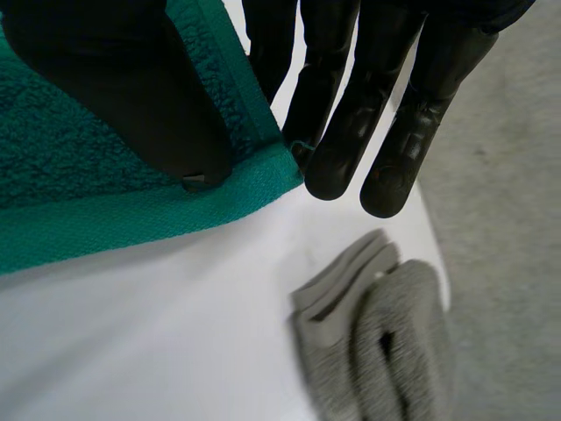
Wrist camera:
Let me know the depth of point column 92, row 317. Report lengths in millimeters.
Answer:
159 mm
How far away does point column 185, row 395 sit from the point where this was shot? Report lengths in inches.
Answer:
7.3 in
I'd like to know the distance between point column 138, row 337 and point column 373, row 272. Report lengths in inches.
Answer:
8.6 in
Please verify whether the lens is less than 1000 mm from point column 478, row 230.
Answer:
Yes
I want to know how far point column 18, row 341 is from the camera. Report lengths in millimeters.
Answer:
137 mm
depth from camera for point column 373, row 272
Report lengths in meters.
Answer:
0.322 m
